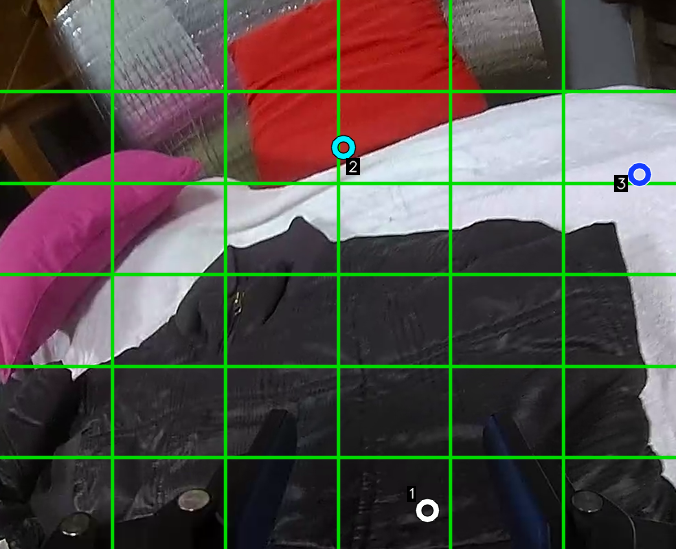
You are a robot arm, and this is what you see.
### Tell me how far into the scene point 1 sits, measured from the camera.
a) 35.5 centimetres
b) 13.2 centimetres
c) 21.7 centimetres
b)

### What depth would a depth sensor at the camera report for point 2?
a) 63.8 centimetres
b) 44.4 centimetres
a)

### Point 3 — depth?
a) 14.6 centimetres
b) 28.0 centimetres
b)

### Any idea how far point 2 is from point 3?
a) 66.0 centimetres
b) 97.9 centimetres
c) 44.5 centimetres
c)

